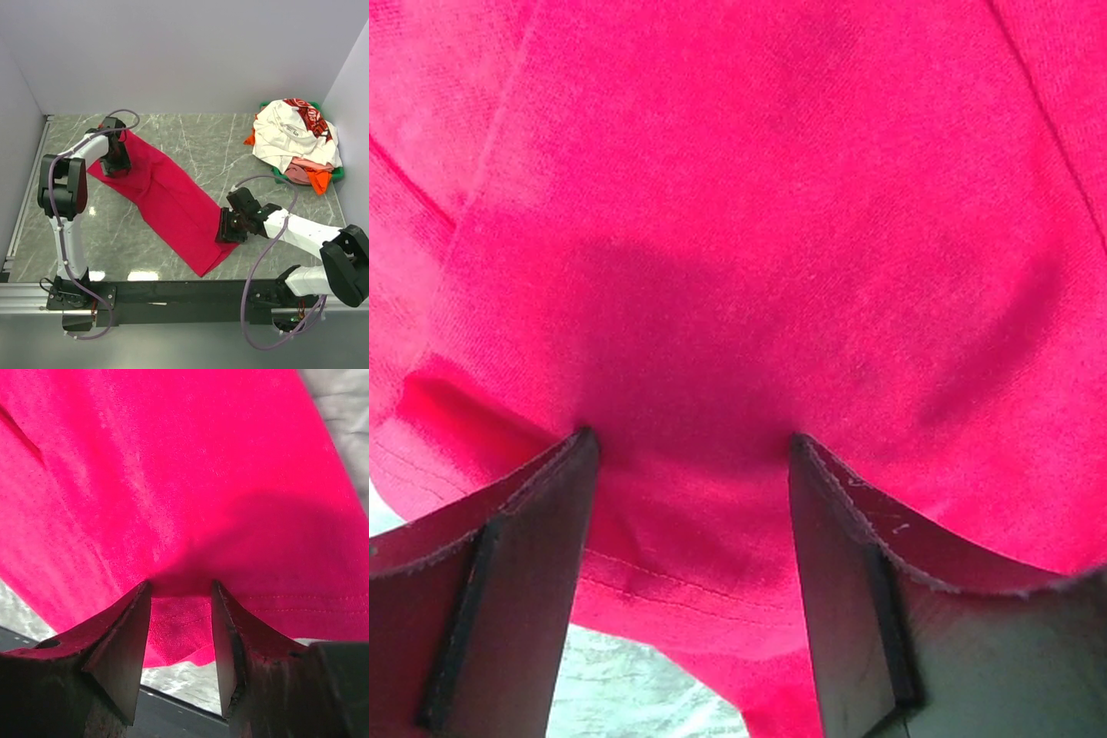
the red cloth @ (807, 230) along-axis offset from the gripper tips:
0.8 inches
the red cloth @ (807, 230) left or right of hand:
Right
